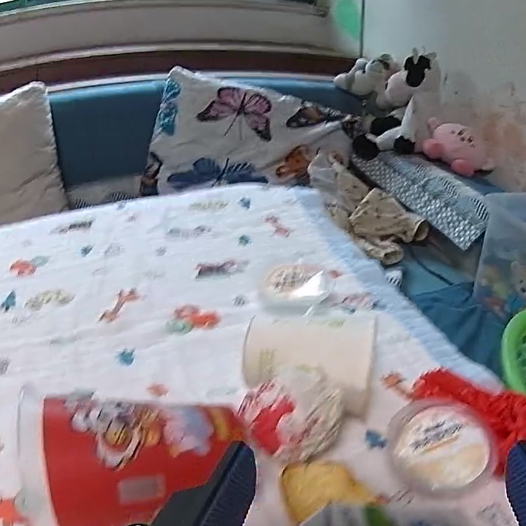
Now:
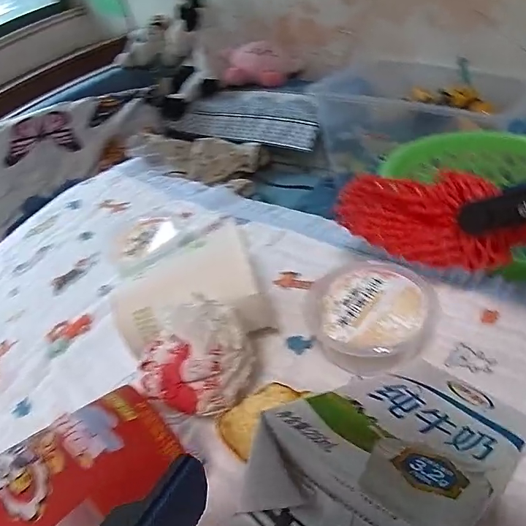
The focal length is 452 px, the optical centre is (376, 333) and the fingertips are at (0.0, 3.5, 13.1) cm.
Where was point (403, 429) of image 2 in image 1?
out of view
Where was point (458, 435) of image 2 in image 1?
out of view
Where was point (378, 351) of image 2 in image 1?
[428, 485]
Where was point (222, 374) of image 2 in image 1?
[307, 439]
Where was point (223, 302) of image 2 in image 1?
[336, 385]
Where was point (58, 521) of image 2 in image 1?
[130, 477]
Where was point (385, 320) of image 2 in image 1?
[447, 461]
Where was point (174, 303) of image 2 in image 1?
[298, 363]
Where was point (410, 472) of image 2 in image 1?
out of view
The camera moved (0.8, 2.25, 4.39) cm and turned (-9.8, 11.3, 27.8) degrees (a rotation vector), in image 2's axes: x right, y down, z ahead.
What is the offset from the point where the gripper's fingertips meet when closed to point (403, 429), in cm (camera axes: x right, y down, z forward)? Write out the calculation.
Same point in image 1: out of view, so can't triangulate
Estimated depth ≈ 14.1 cm
Right of the camera = (x - centre x) · depth / focal length = (403 - 376) · 14.1 / 452 = 0.8 cm
Down from the camera = (y - centre y) · depth / focal length = (429 - 333) · 14.1 / 452 = 3.0 cm
From the fingertips = (right, down, depth) - fingertips = (0.8, 3.0, 14.1) - (0.0, 3.5, 13.1) = (0.8, -0.5, 1.0) cm
Between the fingers? maybe
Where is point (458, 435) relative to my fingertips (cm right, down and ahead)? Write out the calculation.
Same point in image 1: out of view, so can't triangulate
Estimated depth ≈ 14.8 cm
Right of the camera ≈ 2.8 cm
Down from the camera ≈ 3.5 cm
From the fingertips = (right, down, depth) - fingertips = (2.8, 3.5, 14.8) - (0.0, 3.5, 13.1) = (2.8, 0.0, 1.7) cm
Between the fingers? no
